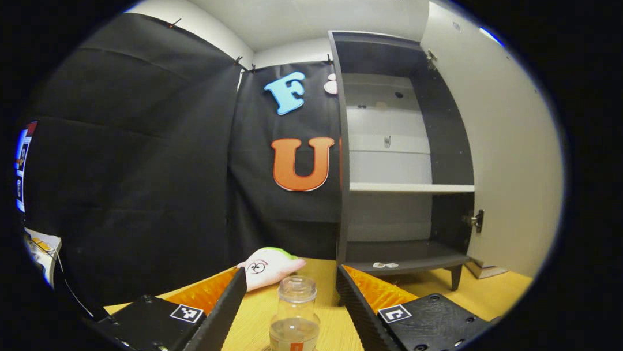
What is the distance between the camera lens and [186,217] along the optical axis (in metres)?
0.65

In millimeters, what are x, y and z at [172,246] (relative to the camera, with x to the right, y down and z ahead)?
(-587, 334, 567)

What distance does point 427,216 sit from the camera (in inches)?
21.67

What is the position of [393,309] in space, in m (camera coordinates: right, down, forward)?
(0.044, 0.075, 0.063)

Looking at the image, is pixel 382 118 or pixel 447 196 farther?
pixel 382 118

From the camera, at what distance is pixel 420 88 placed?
1.949 ft

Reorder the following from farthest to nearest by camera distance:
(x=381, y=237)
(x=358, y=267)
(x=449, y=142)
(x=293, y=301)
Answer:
(x=381, y=237) > (x=449, y=142) > (x=358, y=267) > (x=293, y=301)

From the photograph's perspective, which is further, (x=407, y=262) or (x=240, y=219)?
(x=240, y=219)

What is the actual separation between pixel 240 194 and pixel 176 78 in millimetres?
756

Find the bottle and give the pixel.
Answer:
[294,322]

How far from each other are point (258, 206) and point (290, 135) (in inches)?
16.91

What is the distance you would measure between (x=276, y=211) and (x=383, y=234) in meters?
0.48

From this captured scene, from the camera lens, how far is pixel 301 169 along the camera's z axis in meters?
0.84

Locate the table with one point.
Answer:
(333, 348)

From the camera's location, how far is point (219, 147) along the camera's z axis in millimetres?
836

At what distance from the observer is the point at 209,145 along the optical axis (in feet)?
2.57

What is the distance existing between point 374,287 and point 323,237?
0.70 meters

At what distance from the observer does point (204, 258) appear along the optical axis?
0.68 m

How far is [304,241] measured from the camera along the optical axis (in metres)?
0.77

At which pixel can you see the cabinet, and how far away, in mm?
(390, 151), 631 mm
